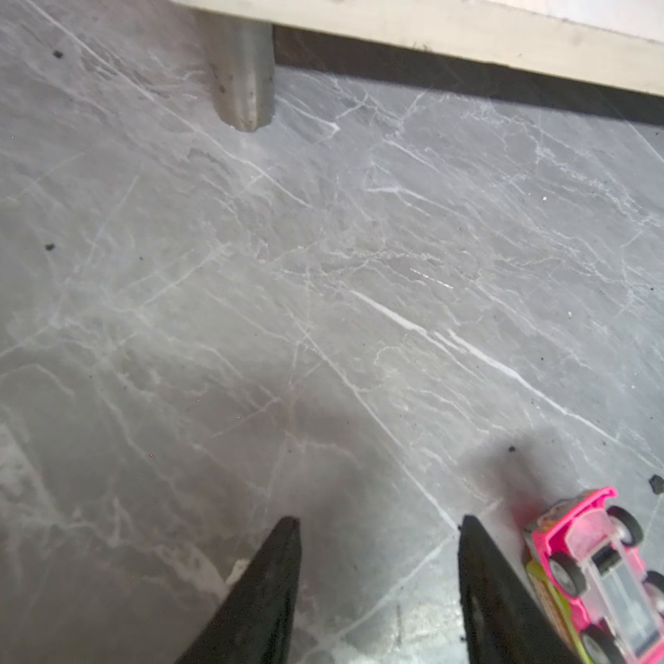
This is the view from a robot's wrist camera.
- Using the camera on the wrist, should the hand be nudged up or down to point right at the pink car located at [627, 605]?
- down
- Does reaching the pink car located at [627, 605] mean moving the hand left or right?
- right
